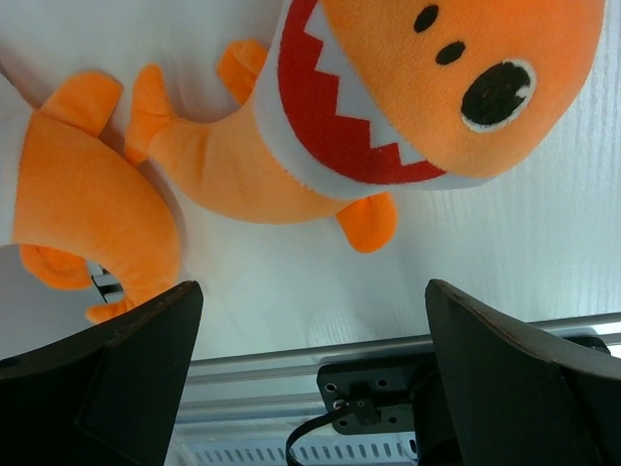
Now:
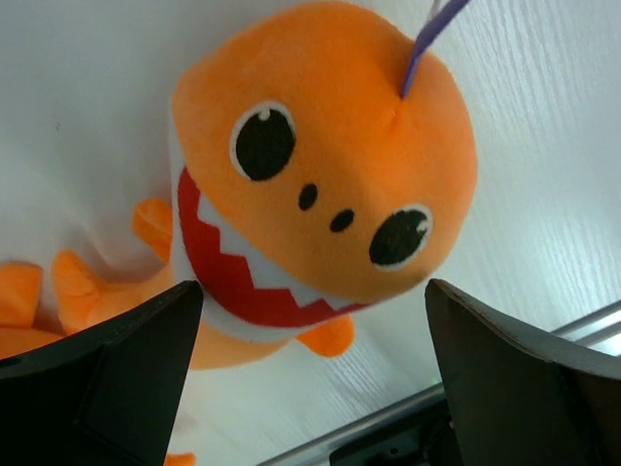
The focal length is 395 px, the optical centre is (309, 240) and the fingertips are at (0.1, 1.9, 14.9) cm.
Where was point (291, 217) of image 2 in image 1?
[402, 37]
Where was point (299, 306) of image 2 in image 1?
[372, 146]
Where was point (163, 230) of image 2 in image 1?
[251, 69]
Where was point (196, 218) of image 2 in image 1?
[302, 30]
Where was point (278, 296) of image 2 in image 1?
[356, 127]
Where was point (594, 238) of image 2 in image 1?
out of view
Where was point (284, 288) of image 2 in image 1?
[365, 120]
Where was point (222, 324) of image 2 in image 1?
[287, 154]
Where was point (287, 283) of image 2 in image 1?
[370, 114]
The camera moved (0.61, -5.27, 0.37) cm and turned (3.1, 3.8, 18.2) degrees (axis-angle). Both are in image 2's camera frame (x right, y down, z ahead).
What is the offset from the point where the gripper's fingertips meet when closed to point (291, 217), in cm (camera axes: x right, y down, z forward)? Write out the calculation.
In image 1: (402, 37)
Lens distortion: small
Corrected for the turn = (402, 37) rotated by (-3.1, -3.8, -18.2) degrees = (311, 50)
Disparity in y = 50 − 217 = -167 px
Pixels from centre = 50 − 240 = -190 px
Depth = (focal length × move down − pixels from centre × move ahead) / disparity = (395 × (-5.27) − (-190) × 0.37) / (-167) = (-2081.65 − (-70.3)) / (-167) = -2011.35 / (-167) = 12.0 cm
Right of the camera = (x − centre x) × depth / focal length = (291 − 309) × 12.0 / 395 = -0.5 cm
Down from the camera = (y − centre y) × depth / focal length = (217 − 240) × 12.0 / 395 = -0.7 cm
From the fingertips = (right, down, depth) − fingertips = (-0.5, -0.7, 12.0) − (0.1, 1.9, 14.9) = (-0.6, -2.6, -2.9) cm
Between the fingers? no
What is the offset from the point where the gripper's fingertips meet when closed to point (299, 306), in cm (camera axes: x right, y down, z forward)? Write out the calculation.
In image 1: (372, 146)
Lens distortion: small
Corrected for the turn = (372, 146) rotated by (-3.1, -3.8, -18.2) degrees = (317, 158)
Disparity in y = 158 − 306 = -148 px
Pixels from centre = 158 − 240 = -82 px
Depth = (focal length × move down − pixels from centre × move ahead) / disparity = (395 × (-5.27) − (-82) × 0.37) / (-148) = (-2081.65 − (-30.34)) / (-148) = -2051.31 / (-148) = 13.9 cm
Right of the camera = (x − centre x) × depth / focal length = (299 − 309) × 13.9 / 395 = -0.4 cm
Down from the camera = (y − centre y) × depth / focal length = (306 − 240) × 13.9 / 395 = 2.3 cm
From the fingertips = (right, down, depth) − fingertips = (-0.4, 2.3, 13.9) − (0.1, 1.9, 14.9) = (-0.5, 0.4, -1.0) cm
Between the fingers? yes
